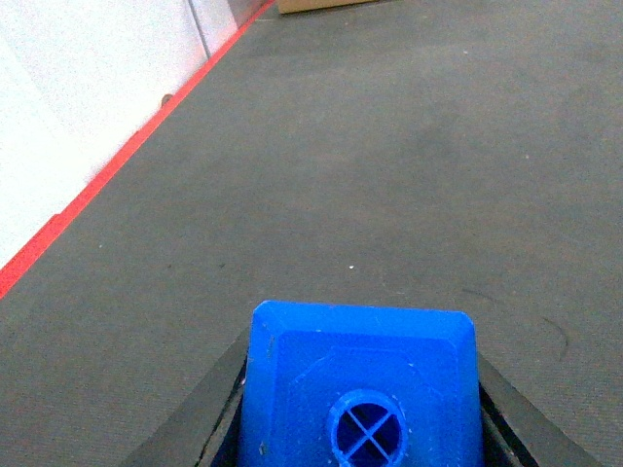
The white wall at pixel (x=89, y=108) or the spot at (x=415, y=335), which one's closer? The spot at (x=415, y=335) sits closer.
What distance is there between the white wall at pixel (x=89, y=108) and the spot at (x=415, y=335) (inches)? Looks like 31.6in.
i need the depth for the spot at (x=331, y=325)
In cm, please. The spot at (x=331, y=325) sits about 7.3cm away.
